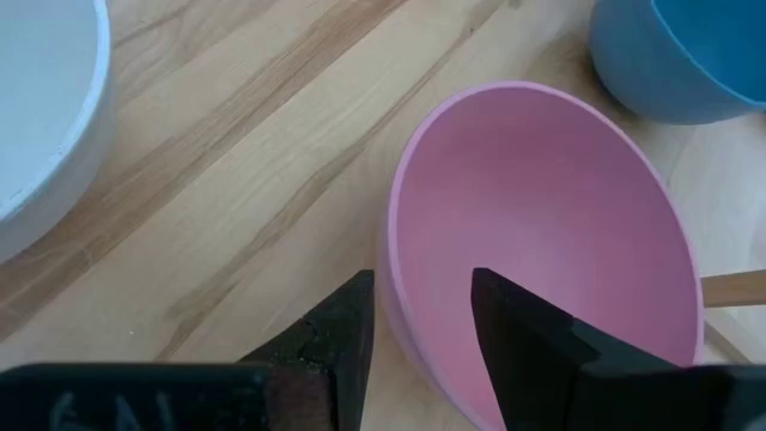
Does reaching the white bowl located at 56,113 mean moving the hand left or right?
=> The answer is left.
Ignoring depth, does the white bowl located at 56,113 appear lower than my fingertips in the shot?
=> No.
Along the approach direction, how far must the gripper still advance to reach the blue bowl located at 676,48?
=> Around 14.6cm forward.
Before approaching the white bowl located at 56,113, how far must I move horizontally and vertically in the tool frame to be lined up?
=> Move the gripper 13.2cm left and 4.2cm up.
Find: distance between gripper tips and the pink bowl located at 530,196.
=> I'd put it at 12.8cm.
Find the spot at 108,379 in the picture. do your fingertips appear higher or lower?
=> The fingertips are higher in the picture.
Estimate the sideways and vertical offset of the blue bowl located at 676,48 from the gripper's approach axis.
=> Go 15.9cm right and 7.0cm up.
